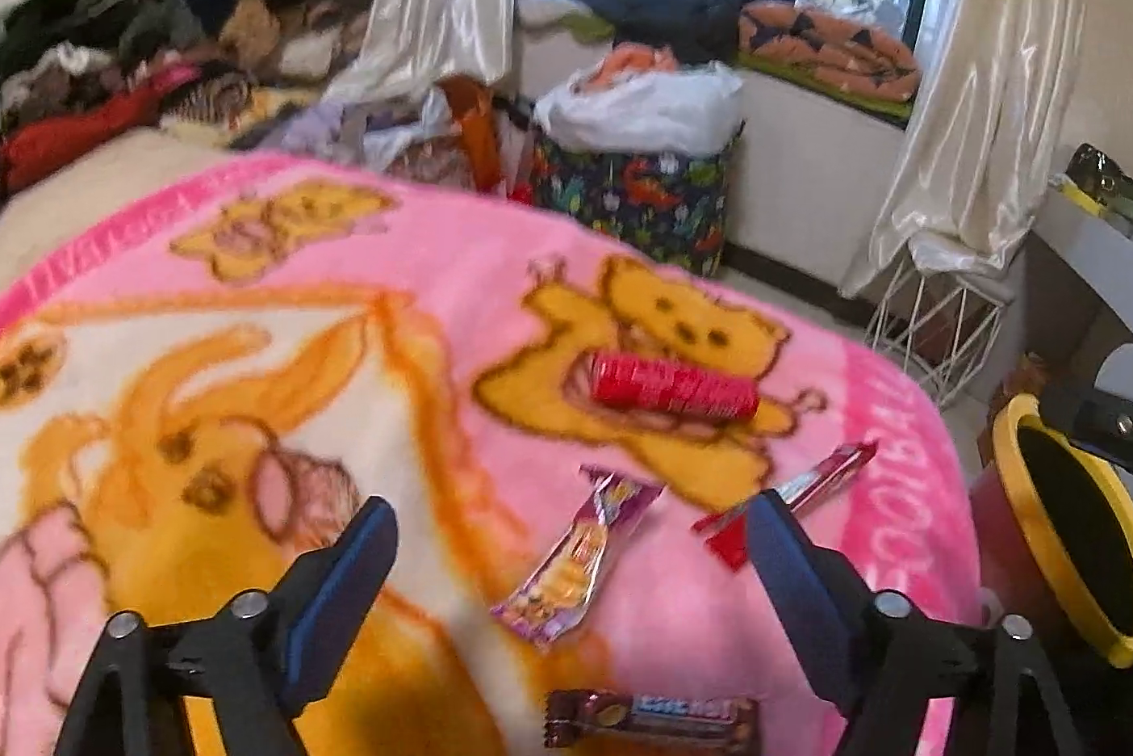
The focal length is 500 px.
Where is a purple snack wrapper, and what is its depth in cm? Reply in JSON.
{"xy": [574, 560], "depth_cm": 17.2}
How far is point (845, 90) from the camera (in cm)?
105.0
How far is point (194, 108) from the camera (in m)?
0.93
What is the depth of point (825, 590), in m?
0.07
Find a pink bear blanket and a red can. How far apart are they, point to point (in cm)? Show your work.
Pink bear blanket: pixel (161, 363), depth ≈ 23.6 cm
Red can: pixel (675, 388), depth ≈ 25.6 cm
Gap in the image plane ≈ 31.1 cm
Depth gap = 25.6 - 23.6 = 2.0 cm
Distance = √(gap in the image plane² + depth gap²) = √(31.1² + 2.0²) = 31.2 cm
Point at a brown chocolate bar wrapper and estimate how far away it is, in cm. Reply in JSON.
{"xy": [650, 722], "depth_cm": 12.7}
